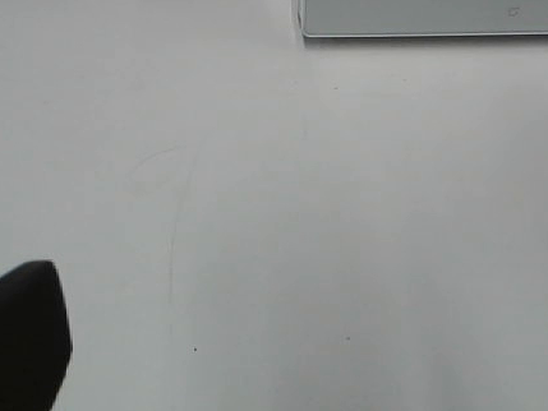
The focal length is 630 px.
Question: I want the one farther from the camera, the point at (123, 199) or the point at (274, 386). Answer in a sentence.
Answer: I'd go with the point at (123, 199).

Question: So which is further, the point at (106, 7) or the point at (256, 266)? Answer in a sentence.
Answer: That's the point at (106, 7).

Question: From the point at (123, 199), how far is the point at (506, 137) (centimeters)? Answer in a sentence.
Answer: I get 28 centimeters.

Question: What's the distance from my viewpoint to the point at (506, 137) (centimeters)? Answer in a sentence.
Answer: Its depth is about 47 centimeters.

